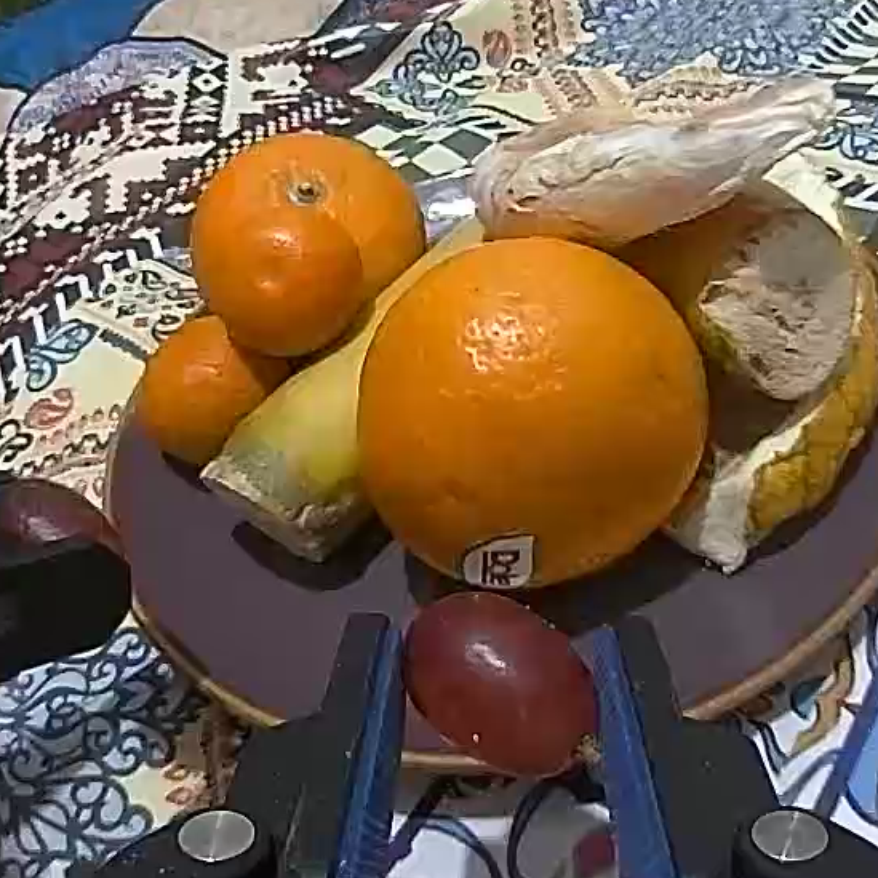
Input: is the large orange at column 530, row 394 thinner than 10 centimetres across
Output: yes
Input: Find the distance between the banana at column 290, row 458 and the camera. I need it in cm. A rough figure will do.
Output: ~20 centimetres
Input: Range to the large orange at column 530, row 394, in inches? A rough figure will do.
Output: ~6 inches
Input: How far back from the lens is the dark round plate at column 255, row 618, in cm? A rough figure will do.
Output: ~20 centimetres
